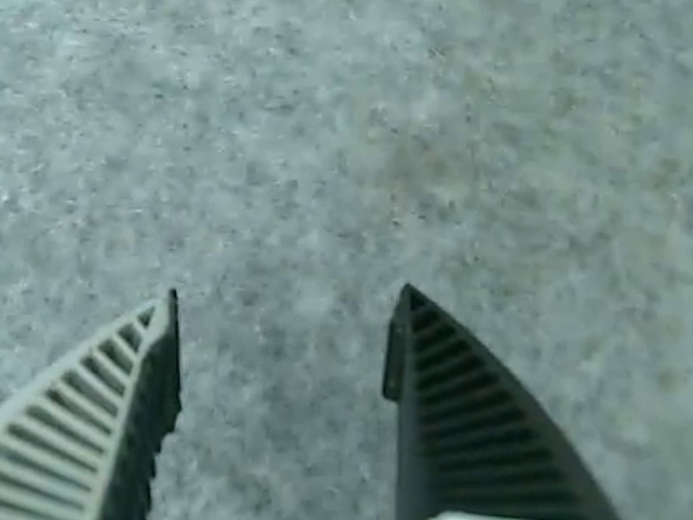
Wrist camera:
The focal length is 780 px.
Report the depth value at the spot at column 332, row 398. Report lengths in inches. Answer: 6.6
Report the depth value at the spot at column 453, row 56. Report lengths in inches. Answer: 7.1
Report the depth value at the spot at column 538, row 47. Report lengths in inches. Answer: 7.3
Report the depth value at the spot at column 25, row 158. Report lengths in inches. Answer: 6.3
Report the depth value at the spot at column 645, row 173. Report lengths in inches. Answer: 7.3
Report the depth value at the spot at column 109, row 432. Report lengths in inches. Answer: 3.8
